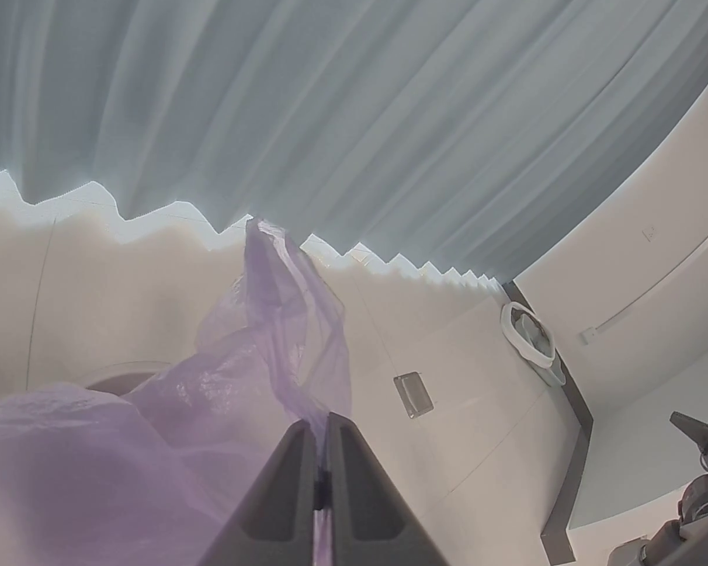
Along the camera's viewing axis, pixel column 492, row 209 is 1.092 m out.
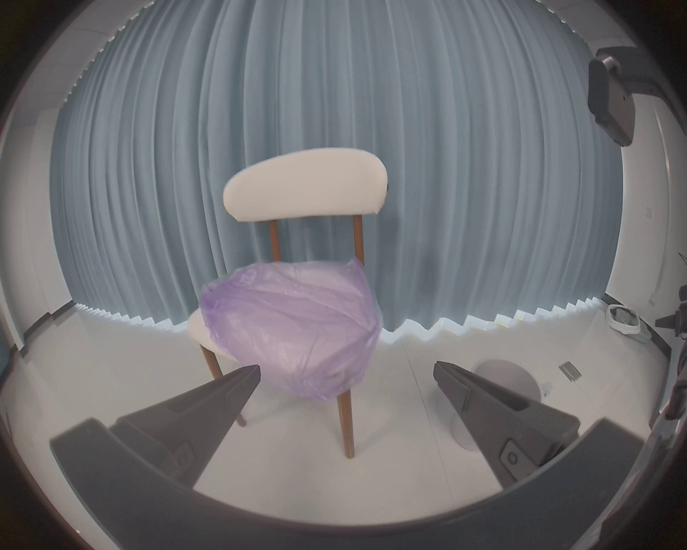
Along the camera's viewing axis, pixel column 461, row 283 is 0.847 m out.
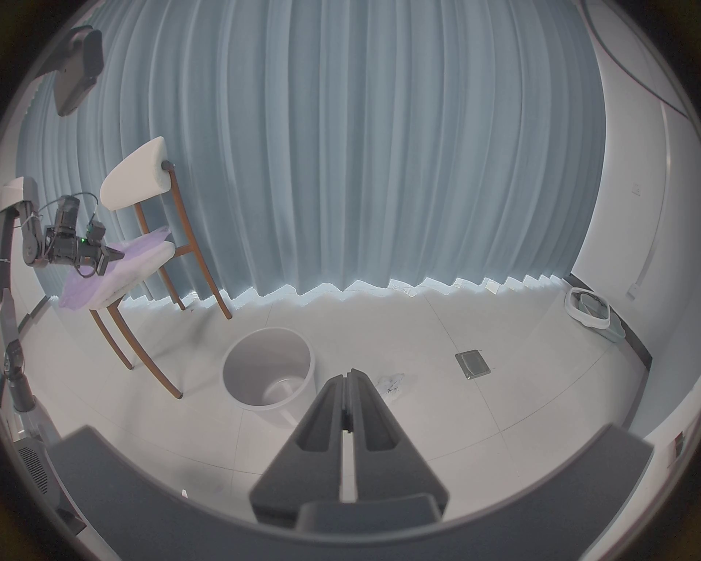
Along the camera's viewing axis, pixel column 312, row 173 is 0.682 m out.
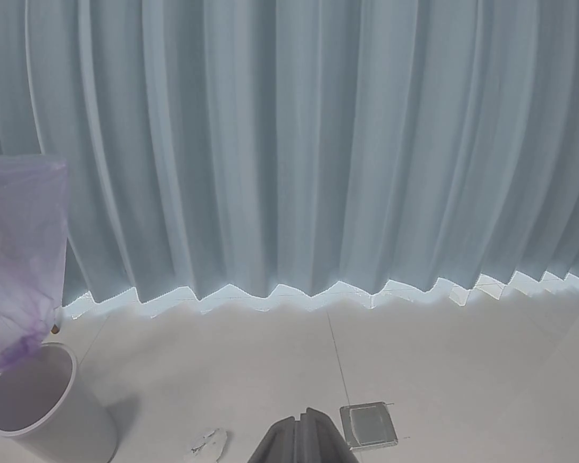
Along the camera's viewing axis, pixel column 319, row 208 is 0.786 m out.
